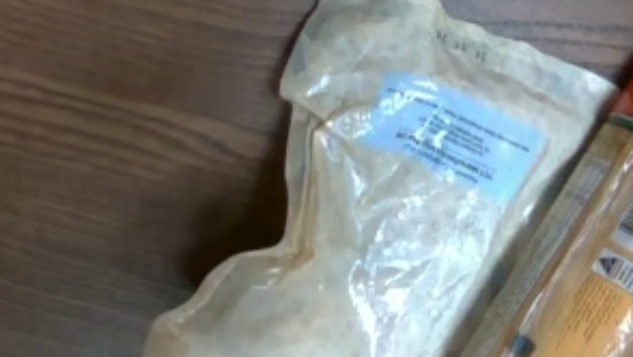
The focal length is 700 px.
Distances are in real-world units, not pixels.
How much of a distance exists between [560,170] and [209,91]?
0.16m

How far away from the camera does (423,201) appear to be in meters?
0.29

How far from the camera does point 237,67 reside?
12.32 inches

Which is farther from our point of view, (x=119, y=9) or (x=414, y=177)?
(x=119, y=9)

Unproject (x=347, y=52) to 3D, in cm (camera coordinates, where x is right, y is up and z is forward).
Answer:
(1.3, 5.2, 28.5)

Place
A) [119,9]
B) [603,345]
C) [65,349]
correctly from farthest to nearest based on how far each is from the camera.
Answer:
[65,349]
[119,9]
[603,345]

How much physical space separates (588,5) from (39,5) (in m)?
0.25

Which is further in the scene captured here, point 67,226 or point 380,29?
point 67,226

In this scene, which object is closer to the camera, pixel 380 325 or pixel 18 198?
pixel 380 325

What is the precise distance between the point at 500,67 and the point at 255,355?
0.16 meters

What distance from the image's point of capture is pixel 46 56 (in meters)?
0.31

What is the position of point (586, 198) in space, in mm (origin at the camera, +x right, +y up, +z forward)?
(117, -9, 304)

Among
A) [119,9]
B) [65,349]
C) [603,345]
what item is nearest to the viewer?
[603,345]

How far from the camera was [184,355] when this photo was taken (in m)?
0.28

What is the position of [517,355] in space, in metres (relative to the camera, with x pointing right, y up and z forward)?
(0.085, -0.075, 0.300)

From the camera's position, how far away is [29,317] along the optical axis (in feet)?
1.07

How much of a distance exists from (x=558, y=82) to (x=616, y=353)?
0.12 metres

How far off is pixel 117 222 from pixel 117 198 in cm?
1.1

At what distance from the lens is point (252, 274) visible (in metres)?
0.28

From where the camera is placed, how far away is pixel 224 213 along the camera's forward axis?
32.2 centimetres

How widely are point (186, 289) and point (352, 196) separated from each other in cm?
9.7

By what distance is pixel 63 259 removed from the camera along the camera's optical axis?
0.32 metres

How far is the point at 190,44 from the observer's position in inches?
12.23
